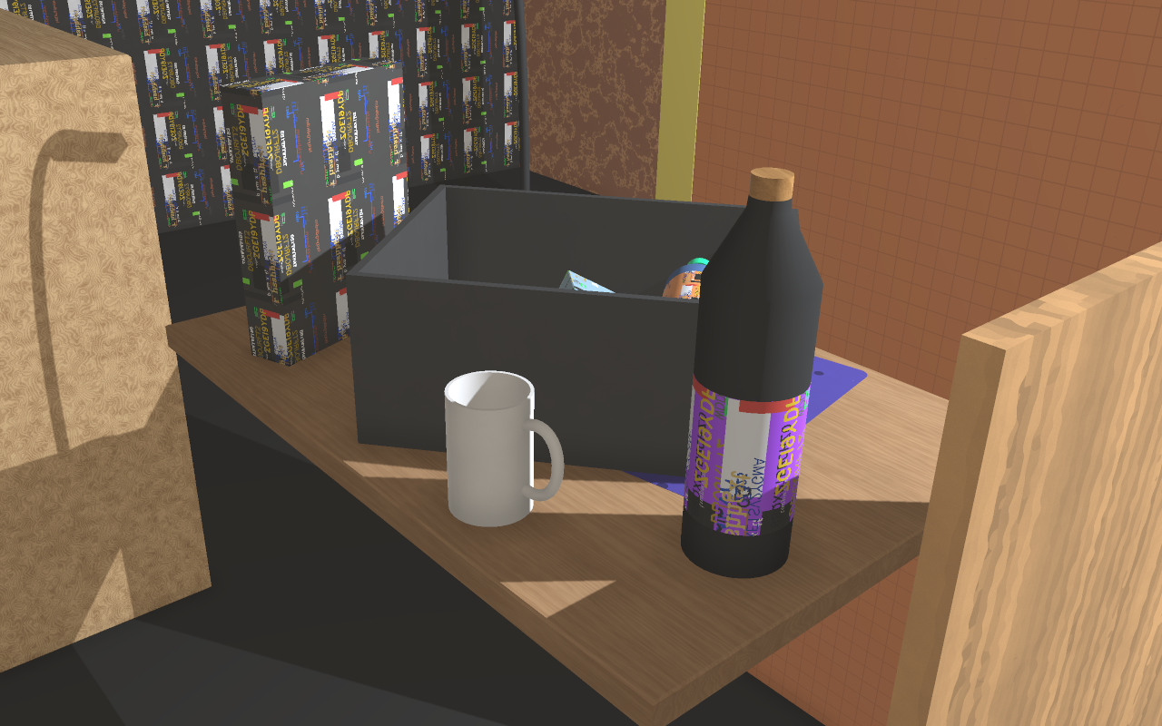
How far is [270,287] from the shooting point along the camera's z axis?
1.121 m

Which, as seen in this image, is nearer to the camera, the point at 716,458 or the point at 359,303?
the point at 716,458

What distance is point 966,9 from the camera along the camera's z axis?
136.0 cm

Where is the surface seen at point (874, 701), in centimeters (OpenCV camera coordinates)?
(50.0, 57.6, 180.3)

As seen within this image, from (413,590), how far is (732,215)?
136.2 centimetres

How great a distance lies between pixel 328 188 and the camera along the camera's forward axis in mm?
1140

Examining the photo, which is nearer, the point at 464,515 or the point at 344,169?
the point at 464,515

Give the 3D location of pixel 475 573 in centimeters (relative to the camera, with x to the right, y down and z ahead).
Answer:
(-8.4, 16.6, 83.7)

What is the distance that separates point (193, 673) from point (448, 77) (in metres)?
3.518

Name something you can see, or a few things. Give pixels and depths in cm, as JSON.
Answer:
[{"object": "bottle", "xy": [751, 387], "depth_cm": 75.7}]

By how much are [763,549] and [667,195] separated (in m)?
2.692

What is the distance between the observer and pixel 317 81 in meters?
1.089

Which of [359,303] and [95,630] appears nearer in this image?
[359,303]

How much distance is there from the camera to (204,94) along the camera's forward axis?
4.240m

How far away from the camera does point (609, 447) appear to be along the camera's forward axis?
0.962m

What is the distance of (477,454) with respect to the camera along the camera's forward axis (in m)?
0.854

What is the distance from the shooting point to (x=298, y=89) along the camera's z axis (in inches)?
42.07

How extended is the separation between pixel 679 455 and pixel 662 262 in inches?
12.01
